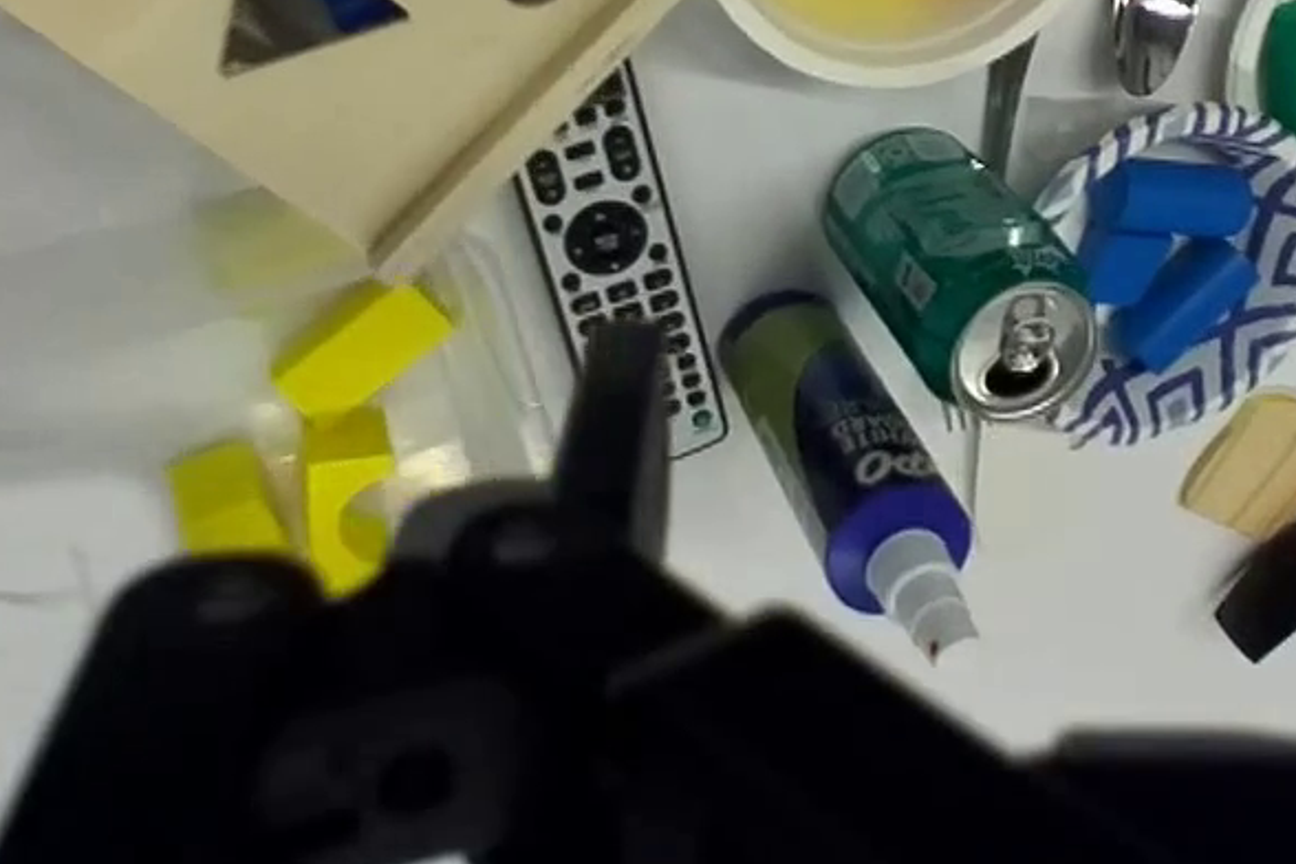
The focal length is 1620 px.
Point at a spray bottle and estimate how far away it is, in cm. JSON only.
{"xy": [838, 459], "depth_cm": 53.5}
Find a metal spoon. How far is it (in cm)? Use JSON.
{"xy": [1156, 1], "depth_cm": 60.4}
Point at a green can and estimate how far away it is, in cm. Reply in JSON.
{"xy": [944, 247], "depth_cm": 53.8}
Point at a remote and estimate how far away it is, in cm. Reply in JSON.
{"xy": [620, 236], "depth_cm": 57.9}
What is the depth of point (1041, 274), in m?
0.514
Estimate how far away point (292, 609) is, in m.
0.107
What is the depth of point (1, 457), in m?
0.527
